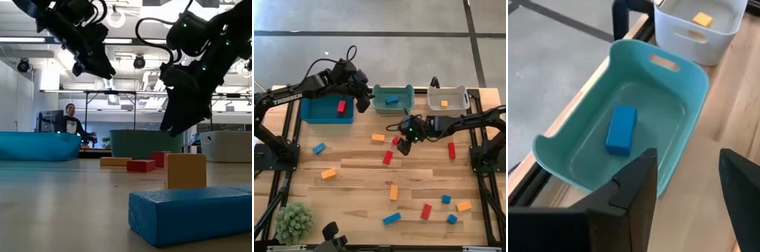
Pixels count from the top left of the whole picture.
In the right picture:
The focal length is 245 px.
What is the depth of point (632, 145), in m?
0.34
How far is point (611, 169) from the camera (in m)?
0.32
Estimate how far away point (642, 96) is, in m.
0.38
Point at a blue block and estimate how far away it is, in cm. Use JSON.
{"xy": [621, 129], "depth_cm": 31.3}
